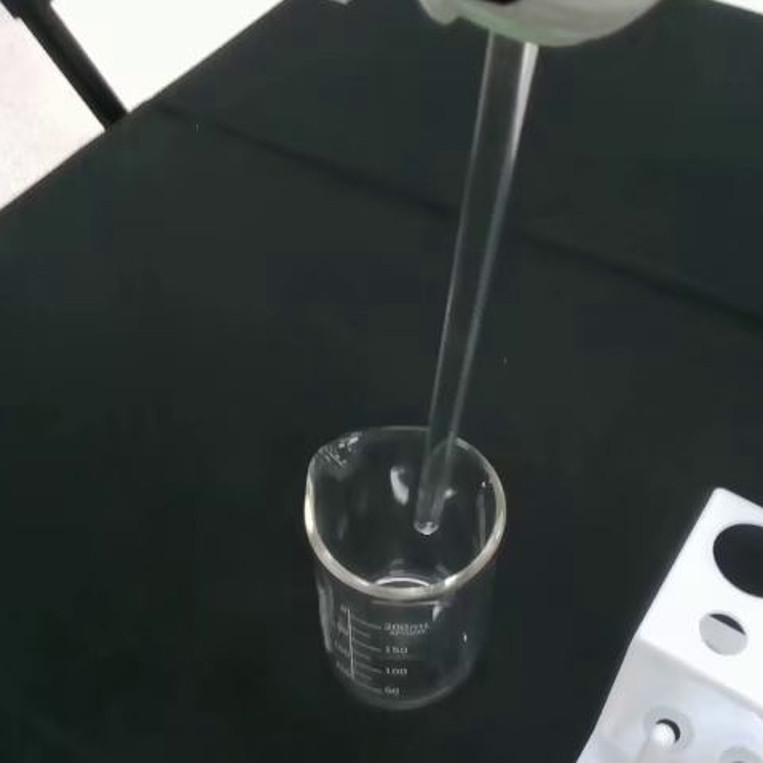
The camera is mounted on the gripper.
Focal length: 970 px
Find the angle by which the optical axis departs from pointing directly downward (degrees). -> 42
